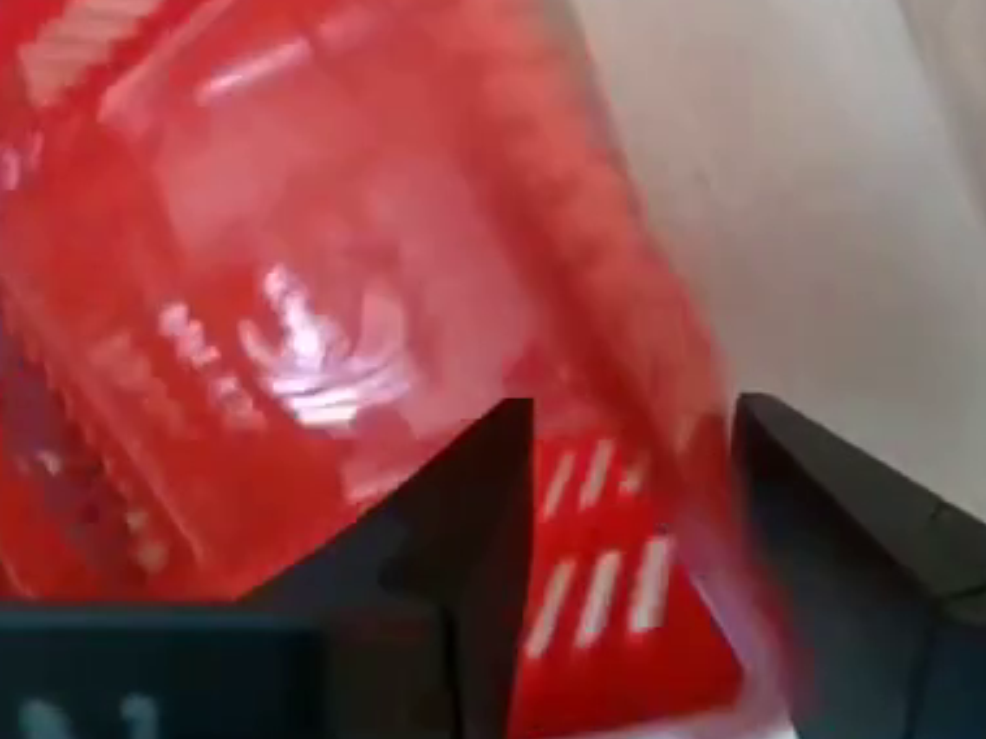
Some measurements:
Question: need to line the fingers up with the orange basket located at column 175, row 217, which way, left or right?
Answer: I'd say left.

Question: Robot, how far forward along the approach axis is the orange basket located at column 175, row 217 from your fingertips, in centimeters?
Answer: Still 6.0 centimeters.

